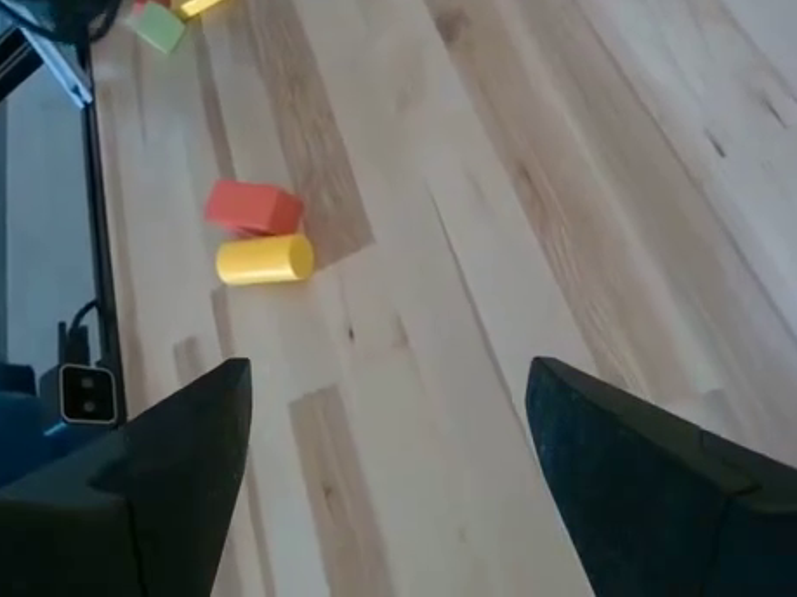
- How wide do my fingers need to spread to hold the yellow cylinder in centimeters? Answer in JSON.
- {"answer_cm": 2.9}
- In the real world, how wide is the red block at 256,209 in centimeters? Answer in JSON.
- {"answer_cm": 3.3}
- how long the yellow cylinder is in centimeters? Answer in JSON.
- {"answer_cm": 6.7}
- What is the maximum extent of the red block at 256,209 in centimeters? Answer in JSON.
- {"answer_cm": 6.7}
